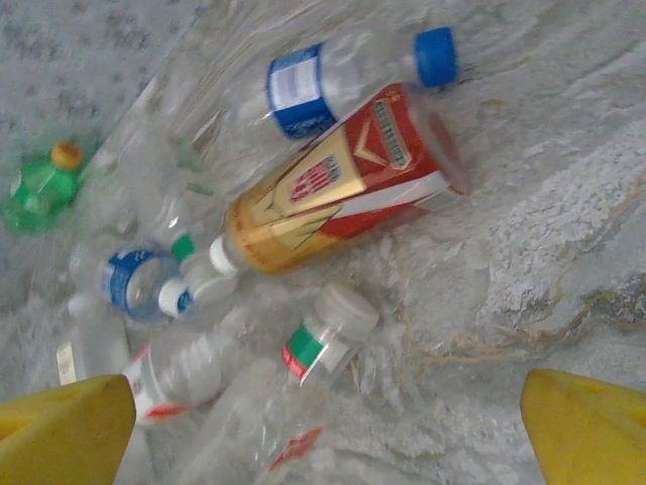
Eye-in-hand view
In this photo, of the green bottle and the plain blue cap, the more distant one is the green bottle.
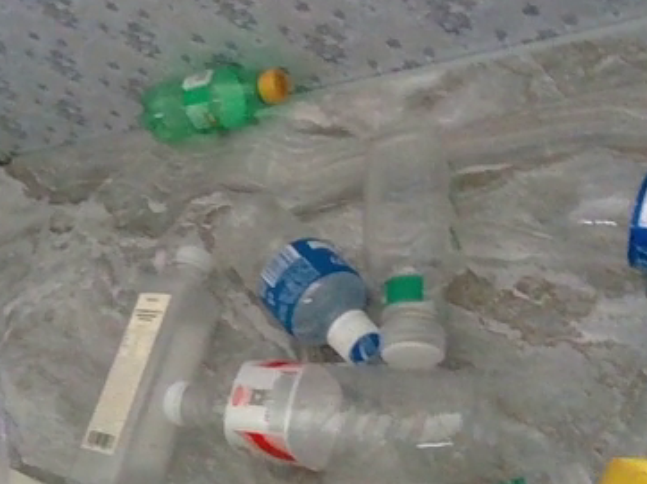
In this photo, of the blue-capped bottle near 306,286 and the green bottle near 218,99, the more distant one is the green bottle.
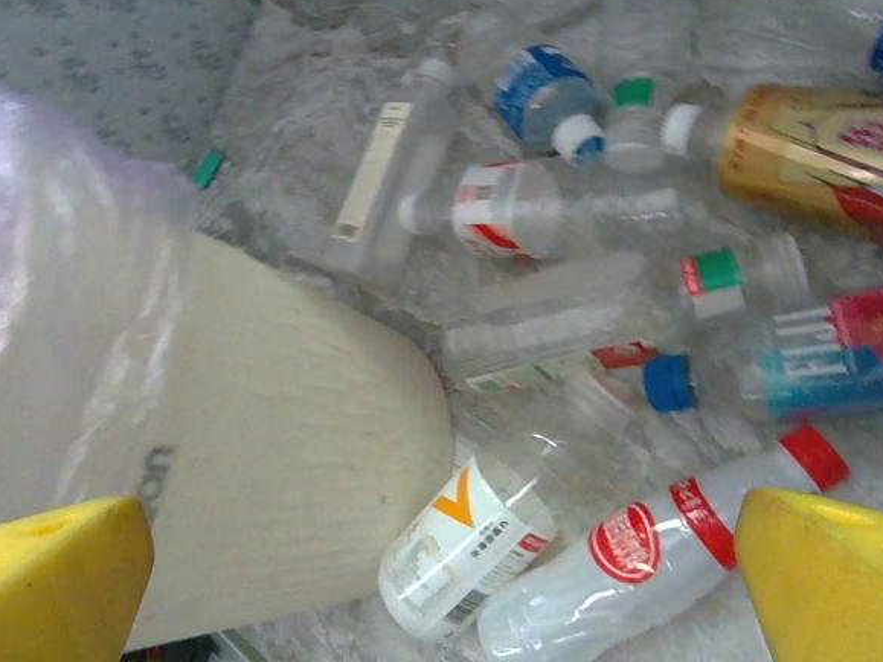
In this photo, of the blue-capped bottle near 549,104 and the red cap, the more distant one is the blue-capped bottle.
